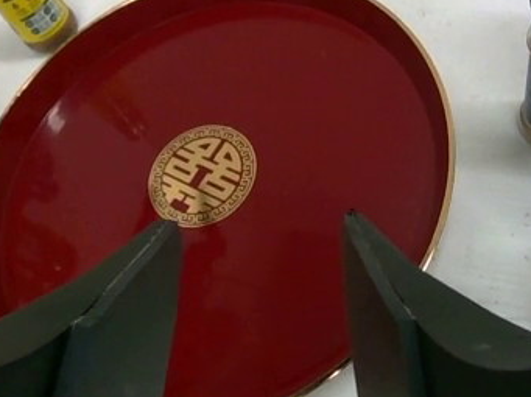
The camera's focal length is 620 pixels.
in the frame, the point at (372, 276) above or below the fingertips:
below
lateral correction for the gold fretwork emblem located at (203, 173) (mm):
41 to the left
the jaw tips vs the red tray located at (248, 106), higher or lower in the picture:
lower
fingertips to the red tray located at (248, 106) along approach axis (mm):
194
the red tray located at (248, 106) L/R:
left
